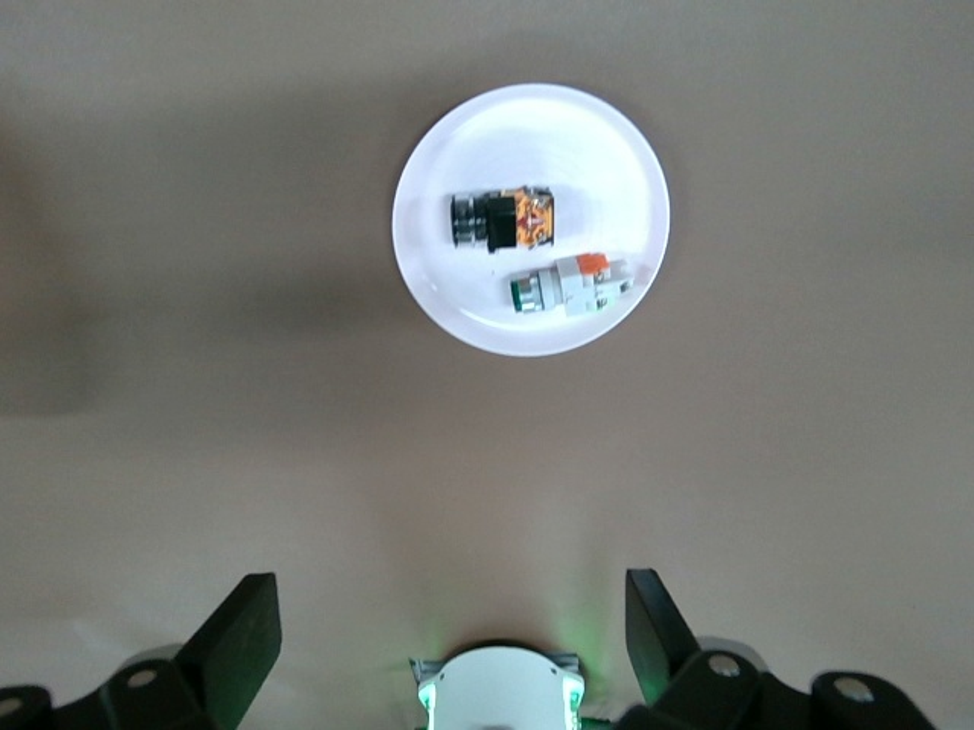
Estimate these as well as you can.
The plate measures 18.6 centimetres across.
